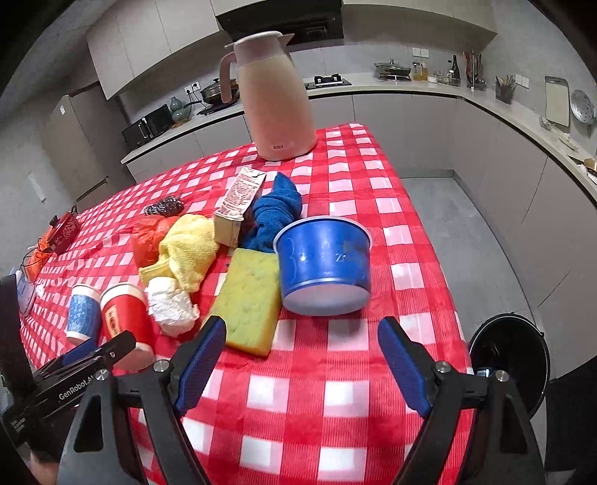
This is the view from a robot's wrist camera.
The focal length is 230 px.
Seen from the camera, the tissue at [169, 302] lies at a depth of one hundred eighty-seven millimetres.
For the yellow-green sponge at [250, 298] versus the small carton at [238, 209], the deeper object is the small carton.
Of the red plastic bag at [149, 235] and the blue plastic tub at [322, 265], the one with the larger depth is the red plastic bag.
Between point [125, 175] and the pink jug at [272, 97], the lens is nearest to the pink jug at [272, 97].
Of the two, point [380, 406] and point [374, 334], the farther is point [374, 334].
